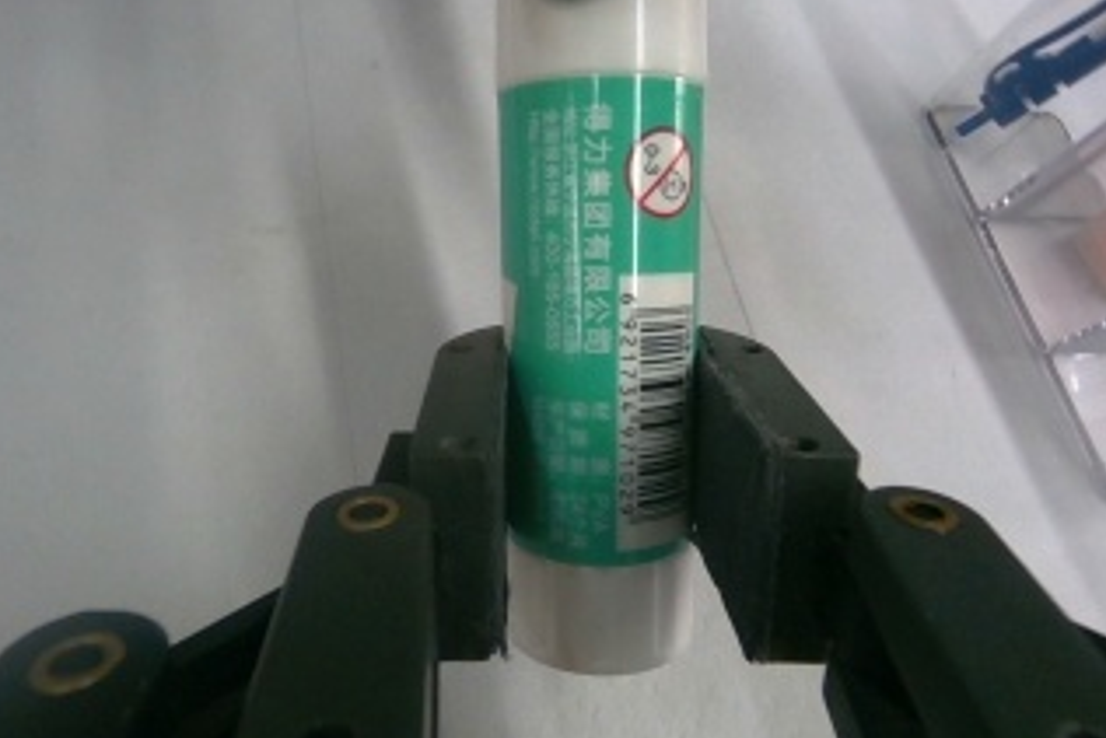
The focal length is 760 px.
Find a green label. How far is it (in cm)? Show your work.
Location: (600, 131)
Endpoints: (602, 78), (602, 564)
Span in the image = 564 − 78 = 486 px
Real span ≈ 5.2 cm
Distance from the camera = focal length × real span ÷ span in the image = 760 × 5.2 ÷ 486 = 8.1 cm
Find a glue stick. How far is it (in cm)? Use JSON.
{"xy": [600, 47], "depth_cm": 7.5}
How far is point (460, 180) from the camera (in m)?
0.17
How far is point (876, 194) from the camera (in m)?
0.21
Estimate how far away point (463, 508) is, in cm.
7.1
